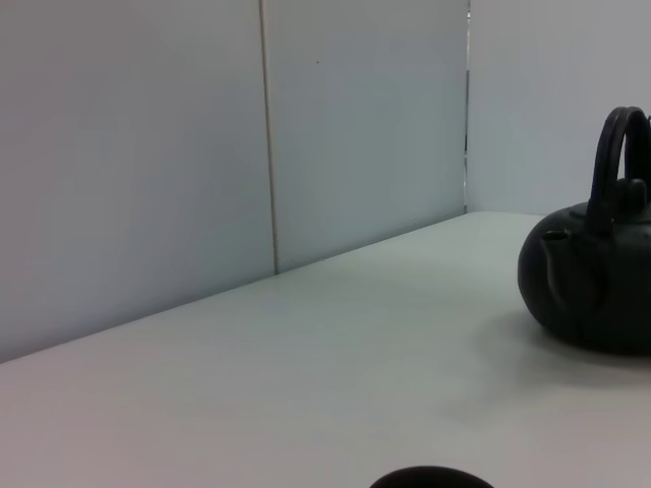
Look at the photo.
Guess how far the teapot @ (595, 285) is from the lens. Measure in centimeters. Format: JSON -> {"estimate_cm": 37.6}
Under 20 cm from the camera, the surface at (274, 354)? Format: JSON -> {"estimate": false}
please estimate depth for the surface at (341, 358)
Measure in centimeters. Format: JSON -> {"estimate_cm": 42.2}
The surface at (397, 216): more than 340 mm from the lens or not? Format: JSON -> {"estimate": true}
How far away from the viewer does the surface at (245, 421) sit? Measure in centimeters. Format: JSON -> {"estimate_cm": 34.4}
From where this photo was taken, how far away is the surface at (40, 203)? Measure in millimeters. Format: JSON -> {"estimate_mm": 454}
